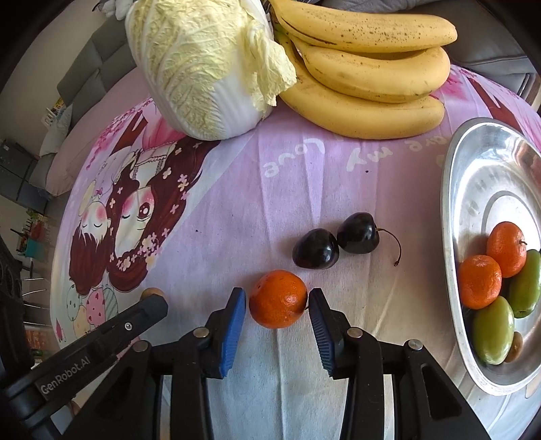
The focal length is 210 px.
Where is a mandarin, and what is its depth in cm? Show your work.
Position in the image: (278, 299)
Endpoints: (251, 291), (305, 308)
Apparent size = sqrt((305 - 251)^2 + (308 - 291)^2) = 57 px
Physical size ≈ 3.4 cm
Distance = focal length * physical size / apparent size = 210 * 3.4 / 57 = 12.5 cm
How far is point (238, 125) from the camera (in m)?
0.17
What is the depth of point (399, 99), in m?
0.12
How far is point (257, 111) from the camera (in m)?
0.17
